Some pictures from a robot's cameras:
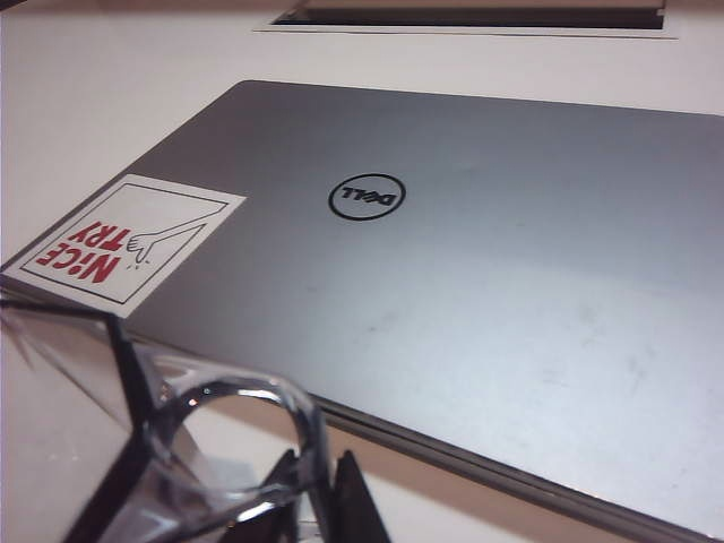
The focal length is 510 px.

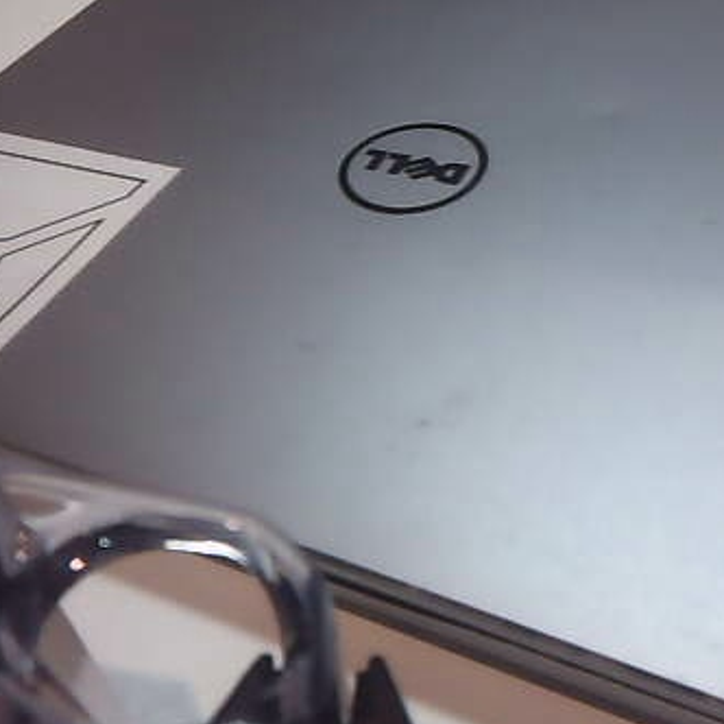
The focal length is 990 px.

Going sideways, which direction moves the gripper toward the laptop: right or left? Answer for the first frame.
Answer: Right.
